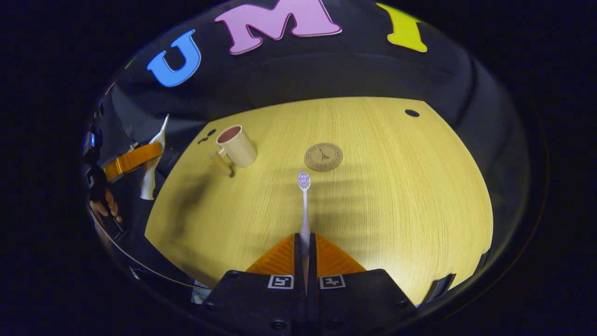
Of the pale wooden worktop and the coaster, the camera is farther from the coaster.
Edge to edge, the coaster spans 3.5 in.
